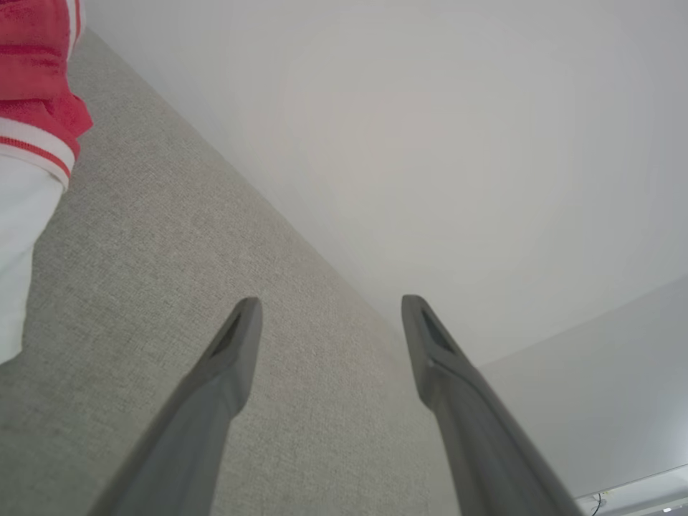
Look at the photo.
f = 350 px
Say the depth of pixel (469, 117). Give it in centimeters. Number only.
=> 49.9
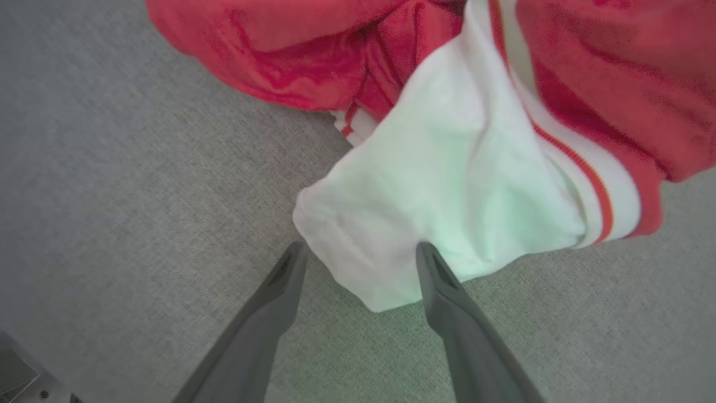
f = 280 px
Say the depth of pixel (345, 389). Give it in centimeters. Number only.
=> 11.5
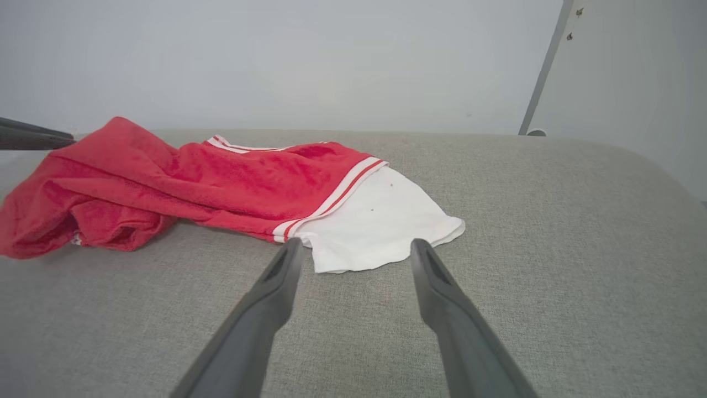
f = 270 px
Say the depth of pixel (323, 21). Give it in centimeters. Number only.
=> 47.0
